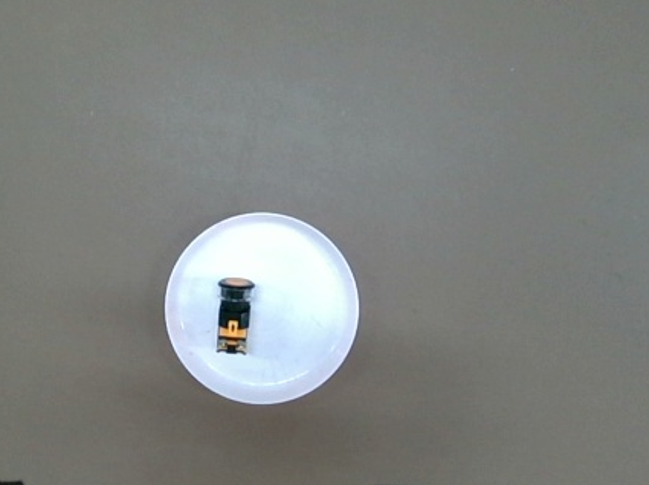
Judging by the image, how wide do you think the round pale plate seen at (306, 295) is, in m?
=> 0.186 meters
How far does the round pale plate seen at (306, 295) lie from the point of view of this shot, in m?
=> 0.580 meters
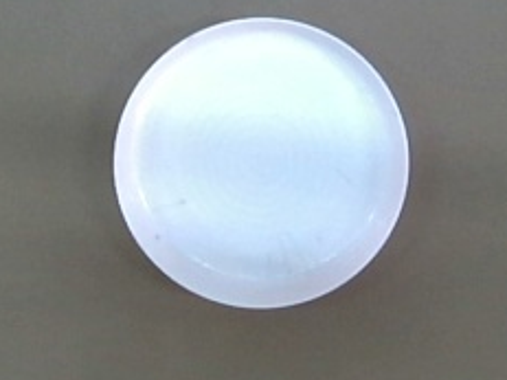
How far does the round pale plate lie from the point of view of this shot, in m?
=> 0.549 meters
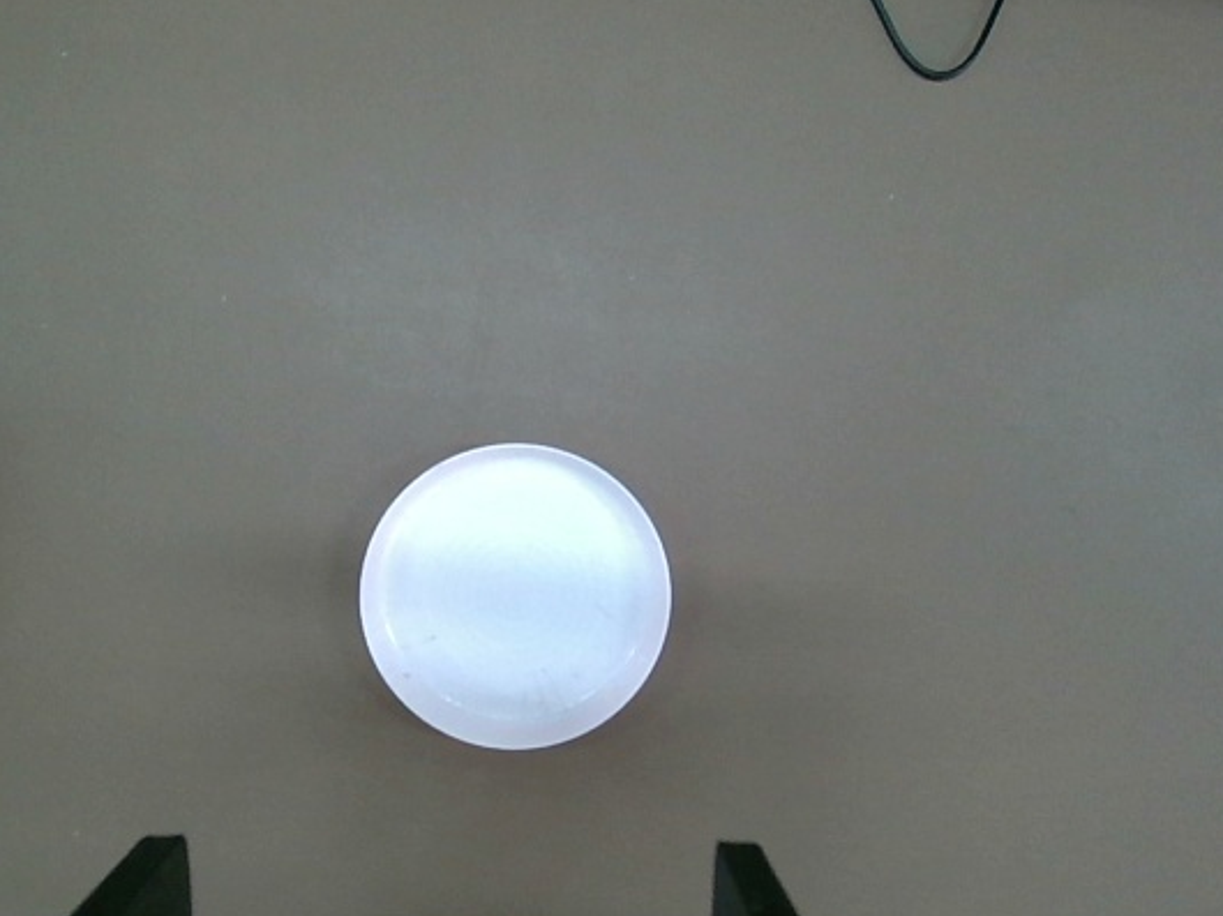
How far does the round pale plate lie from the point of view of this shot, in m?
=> 0.547 meters
